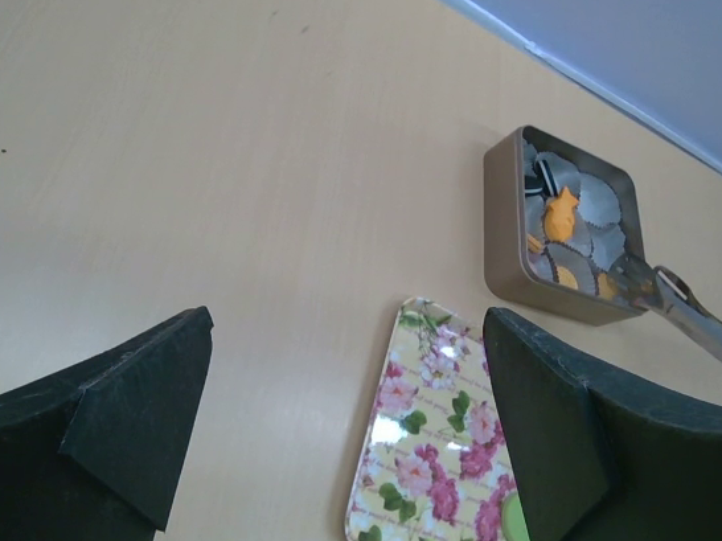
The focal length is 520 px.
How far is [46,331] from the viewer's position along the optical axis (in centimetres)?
33.3

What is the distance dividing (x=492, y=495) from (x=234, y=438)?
22.7 centimetres

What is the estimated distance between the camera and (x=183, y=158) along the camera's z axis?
41.1 centimetres

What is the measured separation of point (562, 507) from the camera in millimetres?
94

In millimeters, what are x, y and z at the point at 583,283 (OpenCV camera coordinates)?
(239, 14, 551)

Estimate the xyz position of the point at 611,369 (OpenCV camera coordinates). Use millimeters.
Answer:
(47, 18, 95)

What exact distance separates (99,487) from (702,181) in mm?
936

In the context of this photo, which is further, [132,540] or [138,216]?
[138,216]

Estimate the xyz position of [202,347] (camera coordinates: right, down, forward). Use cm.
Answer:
(-4.4, 2.1, 14.6)

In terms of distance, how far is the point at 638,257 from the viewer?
571 millimetres

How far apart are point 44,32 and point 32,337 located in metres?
0.235

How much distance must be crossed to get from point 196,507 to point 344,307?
183mm

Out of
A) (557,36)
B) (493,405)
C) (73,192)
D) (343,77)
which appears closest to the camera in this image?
(73,192)

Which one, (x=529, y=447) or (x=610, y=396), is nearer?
(x=610, y=396)

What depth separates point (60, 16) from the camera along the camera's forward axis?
1.312ft

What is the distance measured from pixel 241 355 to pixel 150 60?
25.4 cm

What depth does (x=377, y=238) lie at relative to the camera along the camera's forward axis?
1.554 feet

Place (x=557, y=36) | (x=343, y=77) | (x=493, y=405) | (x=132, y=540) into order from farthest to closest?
1. (x=557, y=36)
2. (x=343, y=77)
3. (x=493, y=405)
4. (x=132, y=540)

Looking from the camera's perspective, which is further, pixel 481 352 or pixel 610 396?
pixel 481 352

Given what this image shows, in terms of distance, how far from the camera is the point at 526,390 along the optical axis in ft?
0.372

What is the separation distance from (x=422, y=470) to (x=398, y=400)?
58mm

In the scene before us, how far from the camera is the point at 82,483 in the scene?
0.085 m

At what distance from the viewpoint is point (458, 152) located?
0.559 m
